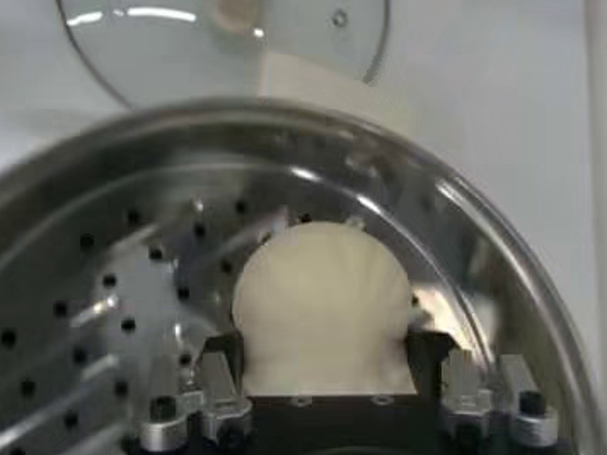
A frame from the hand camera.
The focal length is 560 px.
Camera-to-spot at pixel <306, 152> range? About 27.7 cm.
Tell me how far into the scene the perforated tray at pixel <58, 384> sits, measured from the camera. Roughly 25.6 cm.
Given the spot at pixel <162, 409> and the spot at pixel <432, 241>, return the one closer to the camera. The spot at pixel <162, 409> is nearer.
